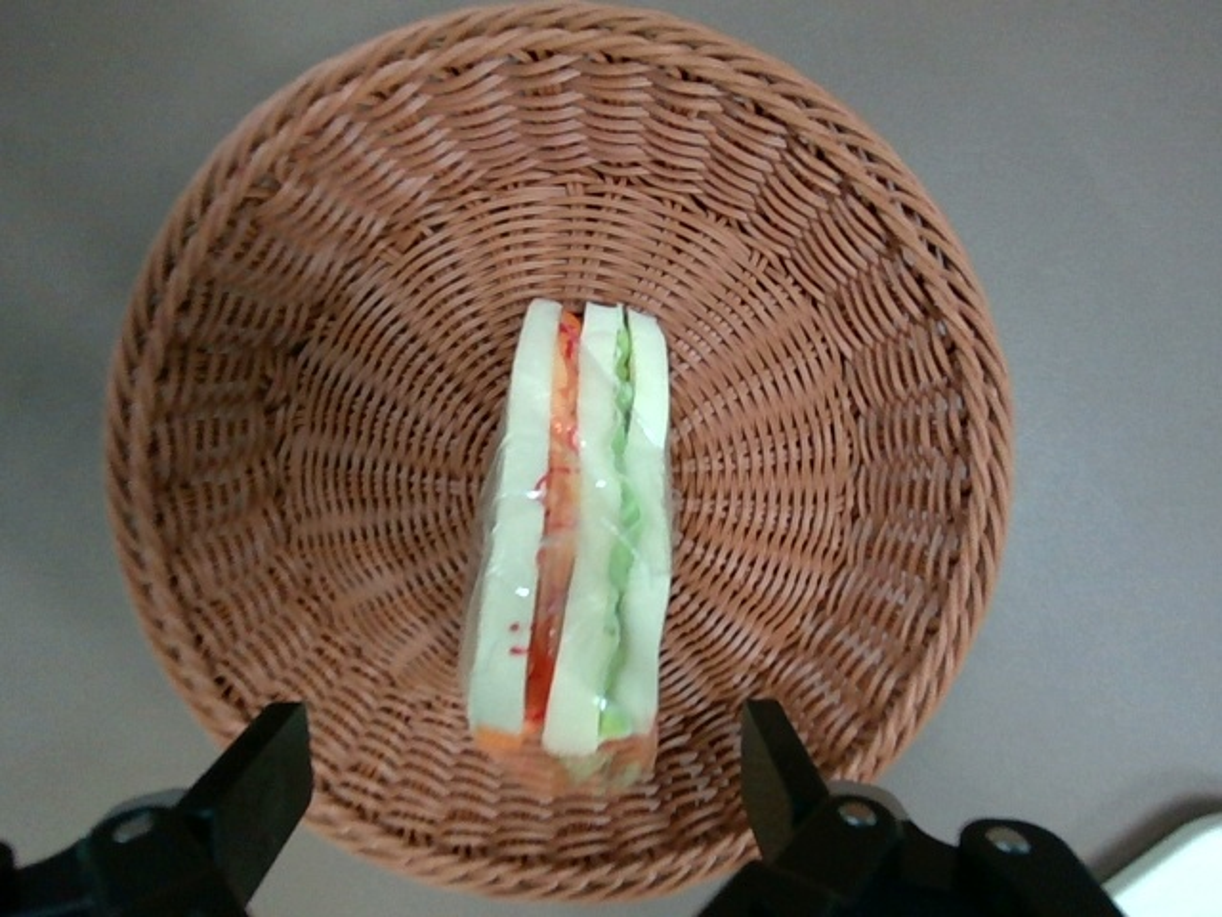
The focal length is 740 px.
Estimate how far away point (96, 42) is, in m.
0.270
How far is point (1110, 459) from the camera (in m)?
0.285
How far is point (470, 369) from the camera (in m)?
0.273
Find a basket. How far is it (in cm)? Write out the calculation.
Pixel: (482, 161)
Edge pixels: (107, 451), (1009, 451)
Span in the image = 1009 − 107 = 902 px
True span ≈ 28.8 cm
Distance = focal length × true span / span in the image = 740 × 28.8 / 902 = 23.6 cm
